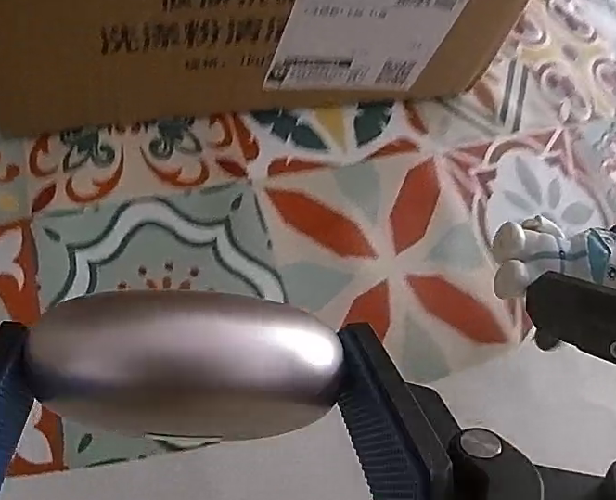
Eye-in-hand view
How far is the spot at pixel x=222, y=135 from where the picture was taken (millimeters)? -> 242
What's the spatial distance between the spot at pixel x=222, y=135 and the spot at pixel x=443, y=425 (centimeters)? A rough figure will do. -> 18
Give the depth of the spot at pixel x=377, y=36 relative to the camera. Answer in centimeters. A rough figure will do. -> 22
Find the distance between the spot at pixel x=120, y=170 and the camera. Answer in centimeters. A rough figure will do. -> 22
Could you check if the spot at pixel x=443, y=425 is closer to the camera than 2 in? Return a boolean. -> False
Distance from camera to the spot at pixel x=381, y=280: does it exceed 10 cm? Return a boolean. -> True
